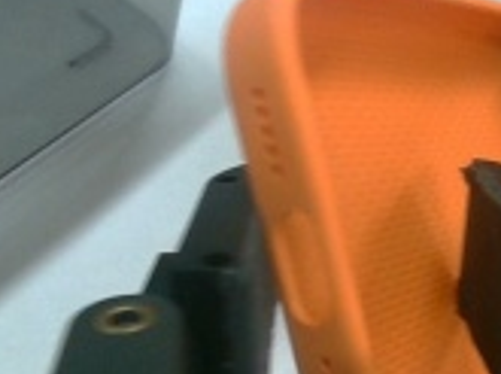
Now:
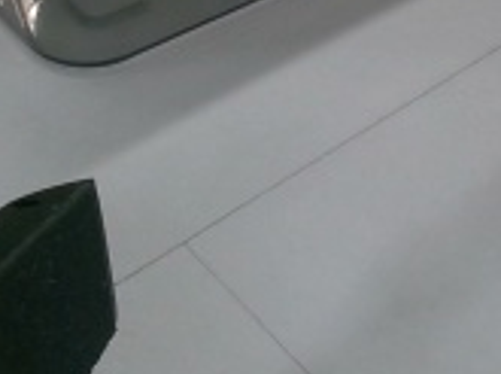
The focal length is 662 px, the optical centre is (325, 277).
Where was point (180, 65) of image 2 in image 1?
out of view
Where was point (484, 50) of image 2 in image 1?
hidden
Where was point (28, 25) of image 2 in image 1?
out of view
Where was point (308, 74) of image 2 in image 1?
out of view
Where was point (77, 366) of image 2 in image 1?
on the gripper
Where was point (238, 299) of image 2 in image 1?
out of view
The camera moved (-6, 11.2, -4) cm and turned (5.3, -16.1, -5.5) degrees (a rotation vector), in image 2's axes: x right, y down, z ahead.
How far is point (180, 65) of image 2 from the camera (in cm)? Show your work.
Match in image 1: out of view, so can't triangulate
Depth by eye ≈ 20.4 cm
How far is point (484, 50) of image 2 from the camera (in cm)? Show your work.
Match in image 1: hidden, so can't triangulate
Depth by eye ≈ 22.6 cm
